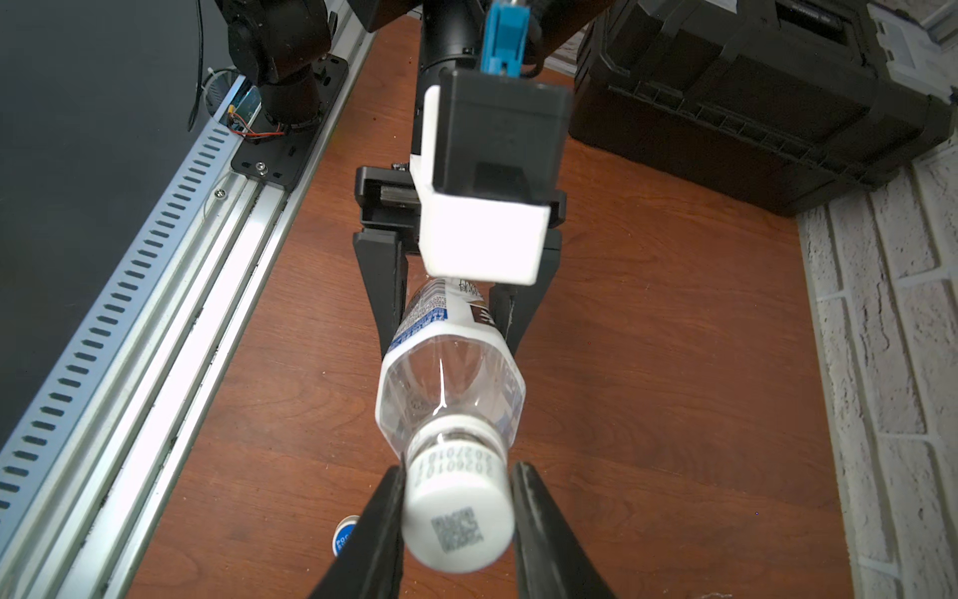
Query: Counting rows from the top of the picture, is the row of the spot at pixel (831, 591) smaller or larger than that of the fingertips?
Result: Larger
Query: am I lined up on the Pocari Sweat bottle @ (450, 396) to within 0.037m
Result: Yes
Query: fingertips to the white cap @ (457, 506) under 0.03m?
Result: Yes
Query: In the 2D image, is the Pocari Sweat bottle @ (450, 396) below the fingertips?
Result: No
